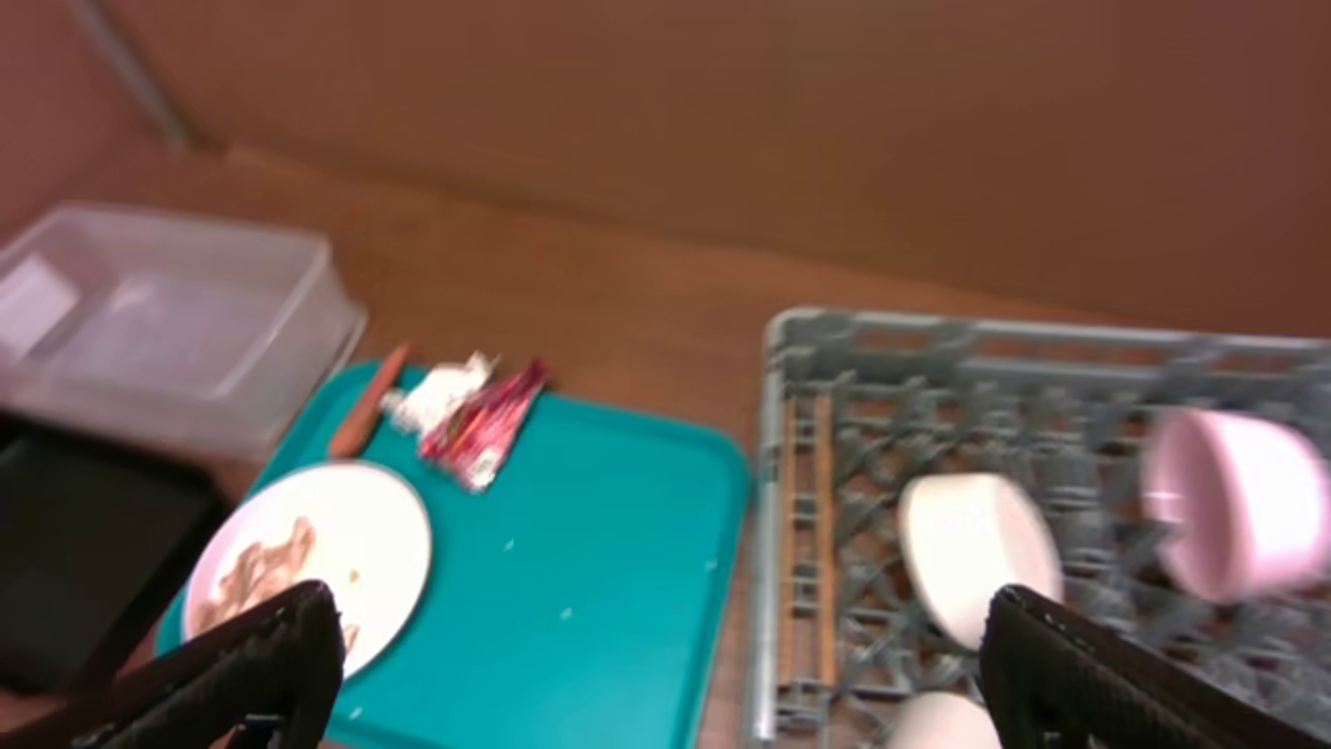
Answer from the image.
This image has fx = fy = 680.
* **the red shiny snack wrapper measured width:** 55 millimeters
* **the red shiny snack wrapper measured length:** 123 millimeters
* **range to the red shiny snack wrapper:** 583 millimeters
